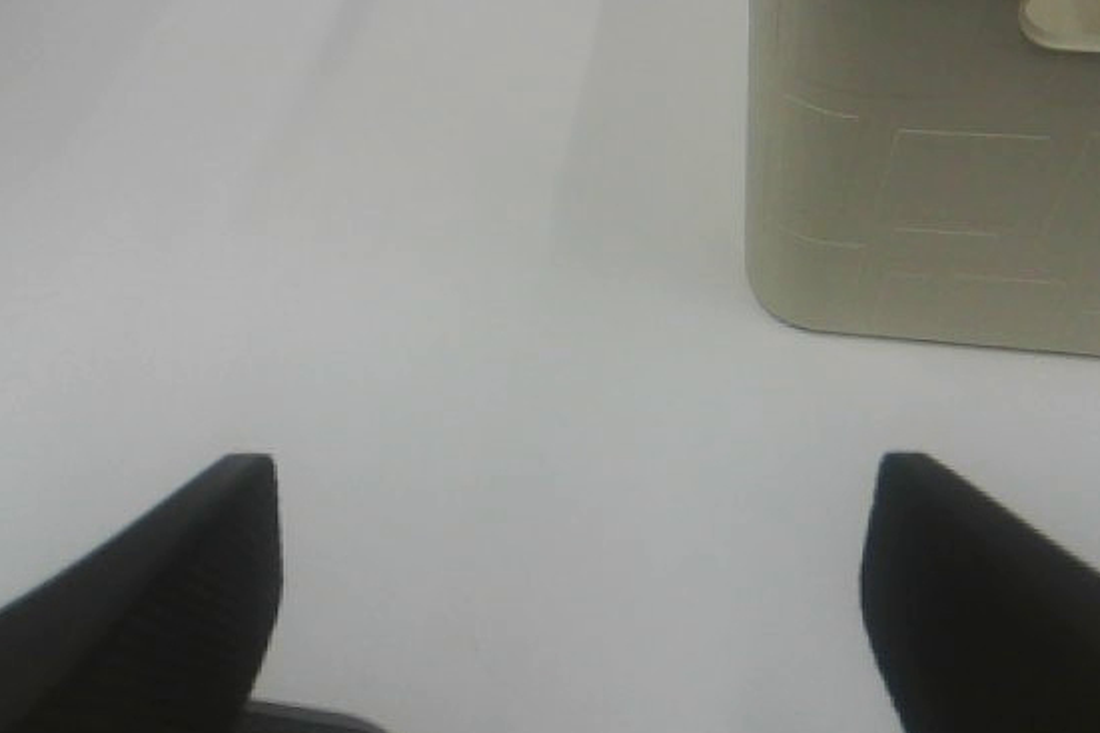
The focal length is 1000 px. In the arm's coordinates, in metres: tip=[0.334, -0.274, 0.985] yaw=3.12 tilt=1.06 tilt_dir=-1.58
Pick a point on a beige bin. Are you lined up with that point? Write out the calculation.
Beige bin: pixel (981, 60)
Spot straight below the gripper: below the picture
Offset right in the picture ≈ 0.122 m
Offset up in the picture ≈ 0.183 m
Picture right, in the arm's axes = (cos(yaw), sin(yaw)) = (cos(3.12), sin(3.12)) = (-1.000, 0.022)
Picture up, in the arm's axes = (-sin(yaw), cos(yaw)) = (-0.022, -1.000)
Move = offset right * picture right + offset up * picture up = 0.122 * (-1.000, 0.022) + 0.183 * (-0.022, -1.000) = (-0.126, -0.180) m
New position = tip + move = (0.334, -0.274) + (-0.126, -0.180) = (0.208, -0.454) m
Distance to move = sqrt((-0.126)^2 + (-0.180)^2) = 0.220 m
Lined up (within 0.02 m)? 0.220 >= 0.02, so no
